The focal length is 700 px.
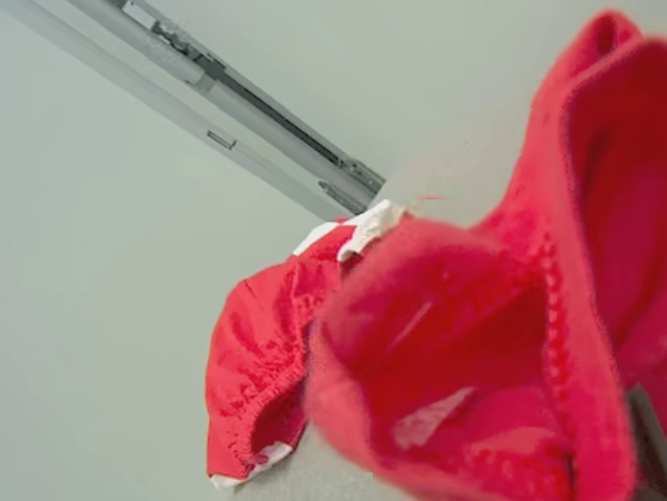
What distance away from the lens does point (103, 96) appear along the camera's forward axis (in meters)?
1.094

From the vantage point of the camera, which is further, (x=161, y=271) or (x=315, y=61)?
(x=315, y=61)

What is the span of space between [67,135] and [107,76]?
100 mm

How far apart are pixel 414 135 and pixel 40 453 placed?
2.334ft

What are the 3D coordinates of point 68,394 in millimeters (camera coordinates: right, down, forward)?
(-330, 191, 1023)

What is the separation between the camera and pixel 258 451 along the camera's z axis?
51.2 cm

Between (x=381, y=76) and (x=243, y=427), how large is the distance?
752 mm

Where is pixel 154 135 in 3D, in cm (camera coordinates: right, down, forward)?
(-23.3, -15.3, 110.5)

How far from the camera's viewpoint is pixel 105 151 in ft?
3.556

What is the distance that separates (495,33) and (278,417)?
638mm

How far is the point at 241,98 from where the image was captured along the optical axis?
53.48 inches

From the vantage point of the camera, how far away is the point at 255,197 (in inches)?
44.66

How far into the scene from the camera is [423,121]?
118.3 cm

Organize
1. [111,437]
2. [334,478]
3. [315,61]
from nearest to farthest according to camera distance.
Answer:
[334,478] < [111,437] < [315,61]

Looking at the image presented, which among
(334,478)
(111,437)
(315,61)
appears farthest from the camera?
(315,61)

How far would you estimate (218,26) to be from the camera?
124.2 centimetres

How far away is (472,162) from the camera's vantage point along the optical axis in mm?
538

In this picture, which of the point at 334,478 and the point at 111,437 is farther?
the point at 111,437

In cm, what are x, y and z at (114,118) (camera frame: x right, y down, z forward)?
(-27.9, -17.1, 109.5)

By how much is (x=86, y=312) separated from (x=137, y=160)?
21.7 cm

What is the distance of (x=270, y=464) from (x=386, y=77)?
2.462 ft

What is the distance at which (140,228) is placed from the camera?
3.540 ft
